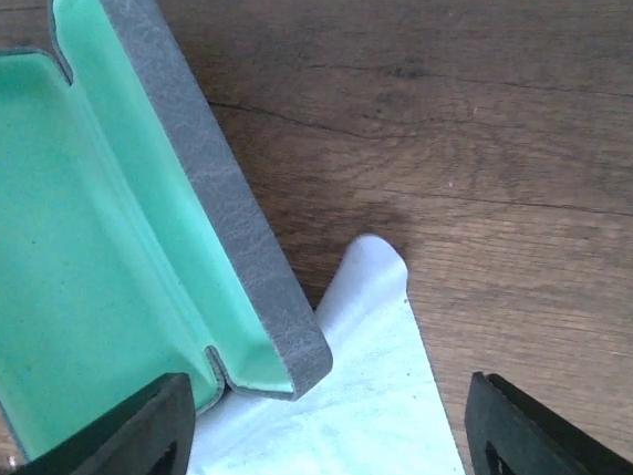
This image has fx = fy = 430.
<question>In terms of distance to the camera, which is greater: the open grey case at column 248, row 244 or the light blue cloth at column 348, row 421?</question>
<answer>the light blue cloth</answer>
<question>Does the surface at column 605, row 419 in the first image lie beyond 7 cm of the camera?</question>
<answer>yes</answer>
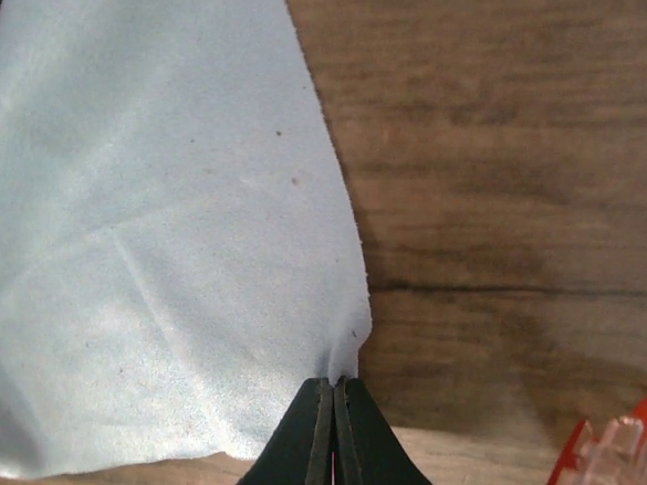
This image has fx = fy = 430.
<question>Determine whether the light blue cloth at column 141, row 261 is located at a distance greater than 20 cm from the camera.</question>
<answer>no</answer>
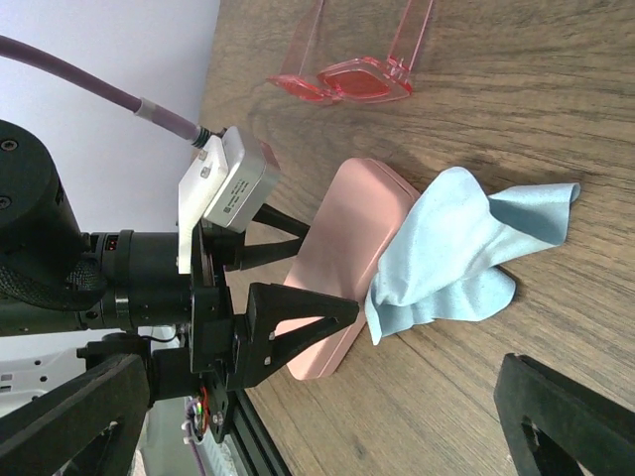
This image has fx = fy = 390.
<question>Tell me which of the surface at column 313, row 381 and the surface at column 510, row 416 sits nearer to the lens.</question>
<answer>the surface at column 510, row 416</answer>
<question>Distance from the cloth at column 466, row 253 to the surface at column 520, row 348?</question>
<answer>about 5.2 cm</answer>
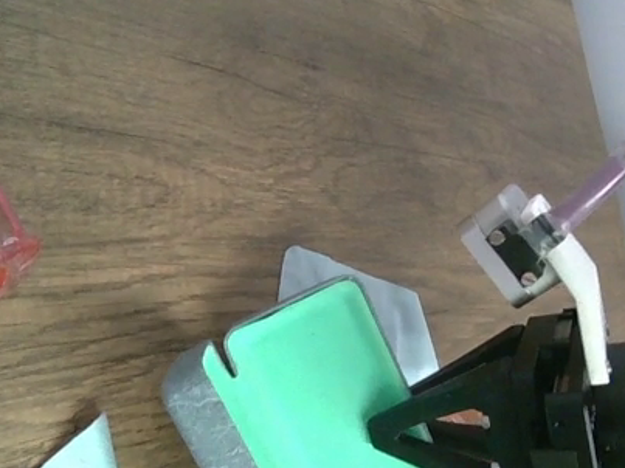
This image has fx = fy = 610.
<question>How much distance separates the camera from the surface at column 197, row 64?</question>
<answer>about 31.4 cm</answer>
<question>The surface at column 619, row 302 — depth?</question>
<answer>about 59.1 cm</answer>
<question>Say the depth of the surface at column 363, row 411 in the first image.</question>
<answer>about 17.4 cm</answer>
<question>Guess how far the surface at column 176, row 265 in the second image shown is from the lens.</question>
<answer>about 9.6 cm</answer>
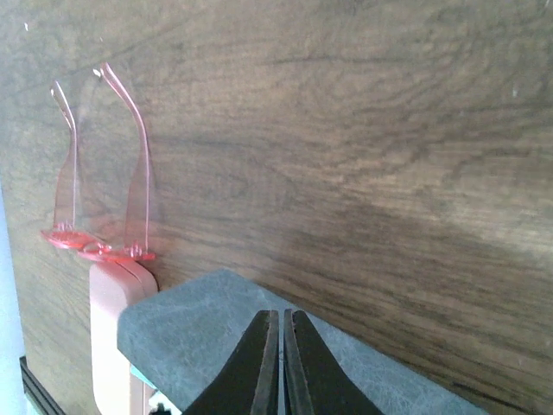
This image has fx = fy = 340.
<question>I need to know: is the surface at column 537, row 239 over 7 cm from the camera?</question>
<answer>yes</answer>
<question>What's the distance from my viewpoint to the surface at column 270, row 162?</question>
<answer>about 18.8 cm</answer>
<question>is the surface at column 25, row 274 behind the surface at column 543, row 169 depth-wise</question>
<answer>yes</answer>
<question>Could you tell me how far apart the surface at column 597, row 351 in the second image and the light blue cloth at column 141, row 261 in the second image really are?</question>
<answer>about 9.6 cm</answer>
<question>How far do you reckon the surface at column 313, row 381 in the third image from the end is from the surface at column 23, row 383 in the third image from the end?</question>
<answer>about 29.3 cm</answer>
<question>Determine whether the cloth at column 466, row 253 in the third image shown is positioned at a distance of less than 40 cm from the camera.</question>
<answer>yes</answer>
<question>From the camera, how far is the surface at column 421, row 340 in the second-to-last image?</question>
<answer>about 37.2 cm</answer>
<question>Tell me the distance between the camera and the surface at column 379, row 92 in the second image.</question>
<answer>about 7.7 cm</answer>
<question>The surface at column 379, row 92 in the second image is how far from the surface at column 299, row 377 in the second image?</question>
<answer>about 6.2 cm</answer>
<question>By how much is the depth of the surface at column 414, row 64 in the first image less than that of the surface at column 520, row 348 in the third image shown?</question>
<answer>2.5 cm</answer>
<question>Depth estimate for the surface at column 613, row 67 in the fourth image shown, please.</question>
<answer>about 71.0 cm</answer>
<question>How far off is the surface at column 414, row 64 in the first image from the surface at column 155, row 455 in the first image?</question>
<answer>about 14.6 cm</answer>
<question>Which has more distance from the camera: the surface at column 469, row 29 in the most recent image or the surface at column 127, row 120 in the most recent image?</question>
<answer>the surface at column 127, row 120 in the most recent image</answer>
